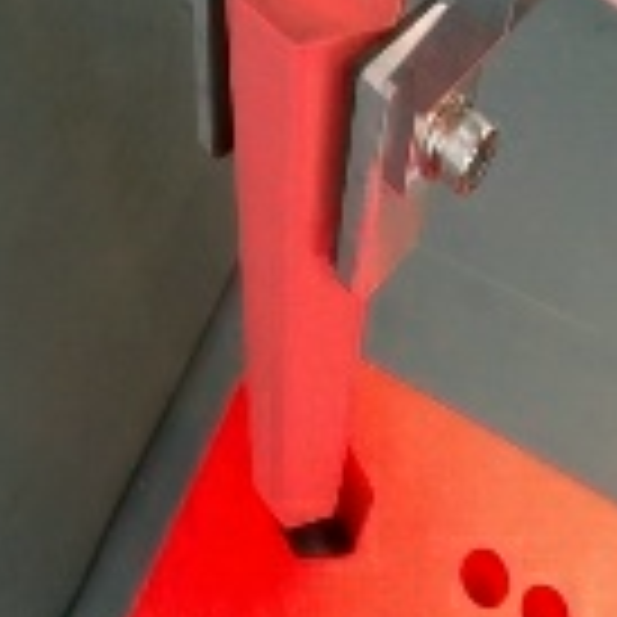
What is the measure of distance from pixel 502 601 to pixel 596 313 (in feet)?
0.478

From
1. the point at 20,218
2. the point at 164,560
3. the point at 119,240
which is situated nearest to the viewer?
the point at 164,560

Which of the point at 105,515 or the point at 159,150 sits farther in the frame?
the point at 159,150

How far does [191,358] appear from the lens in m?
0.318

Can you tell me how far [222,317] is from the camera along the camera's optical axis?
0.328 m

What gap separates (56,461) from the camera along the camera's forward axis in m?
0.264

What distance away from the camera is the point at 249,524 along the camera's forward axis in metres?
0.237

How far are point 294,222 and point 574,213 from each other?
0.260 meters

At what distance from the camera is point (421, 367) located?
322 millimetres

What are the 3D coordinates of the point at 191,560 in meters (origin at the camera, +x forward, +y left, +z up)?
(0.230, 0.039, -0.063)

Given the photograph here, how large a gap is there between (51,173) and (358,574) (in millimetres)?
160

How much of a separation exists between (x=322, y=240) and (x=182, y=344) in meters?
0.173

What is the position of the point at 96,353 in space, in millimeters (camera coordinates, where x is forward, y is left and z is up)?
(278, 85, -14)

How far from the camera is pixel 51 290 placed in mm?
266

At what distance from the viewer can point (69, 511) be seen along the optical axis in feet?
0.876

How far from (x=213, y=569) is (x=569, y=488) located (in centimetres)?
12.3

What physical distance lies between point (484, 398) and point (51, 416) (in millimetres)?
183

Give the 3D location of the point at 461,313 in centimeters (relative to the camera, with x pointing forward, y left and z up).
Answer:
(33.5, -7.1, -0.2)

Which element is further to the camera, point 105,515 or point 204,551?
point 105,515

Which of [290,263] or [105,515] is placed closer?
[290,263]

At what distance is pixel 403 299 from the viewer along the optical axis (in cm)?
33.6

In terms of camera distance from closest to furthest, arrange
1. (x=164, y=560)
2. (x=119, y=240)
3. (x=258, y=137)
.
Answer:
(x=258, y=137)
(x=164, y=560)
(x=119, y=240)

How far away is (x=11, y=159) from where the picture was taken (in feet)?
0.844
